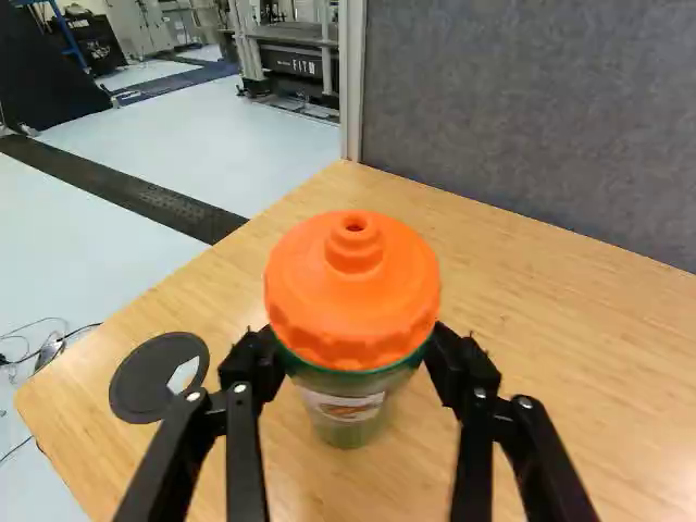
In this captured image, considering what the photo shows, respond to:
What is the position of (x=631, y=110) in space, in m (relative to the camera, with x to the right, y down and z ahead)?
(0.361, -0.212, 0.325)

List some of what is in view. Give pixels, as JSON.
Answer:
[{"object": "green bottle", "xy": [353, 288]}]

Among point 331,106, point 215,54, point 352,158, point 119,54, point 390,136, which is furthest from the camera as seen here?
point 215,54

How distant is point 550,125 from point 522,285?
0.812 feet

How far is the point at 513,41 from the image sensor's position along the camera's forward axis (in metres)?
0.344

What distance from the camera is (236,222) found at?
5.148 feet

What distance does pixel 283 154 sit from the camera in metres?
2.145

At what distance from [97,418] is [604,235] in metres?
0.721

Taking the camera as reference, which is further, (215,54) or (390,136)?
(215,54)

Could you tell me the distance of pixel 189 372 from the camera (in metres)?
0.265

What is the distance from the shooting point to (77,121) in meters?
2.710

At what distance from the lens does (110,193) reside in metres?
1.771

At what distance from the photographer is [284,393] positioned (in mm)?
257

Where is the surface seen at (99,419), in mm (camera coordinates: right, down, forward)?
(-240, 138, 233)

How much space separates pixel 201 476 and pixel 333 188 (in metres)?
0.450

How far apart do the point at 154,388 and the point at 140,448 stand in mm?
52

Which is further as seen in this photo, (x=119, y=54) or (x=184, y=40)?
(x=184, y=40)

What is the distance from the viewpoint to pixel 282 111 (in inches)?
111.62
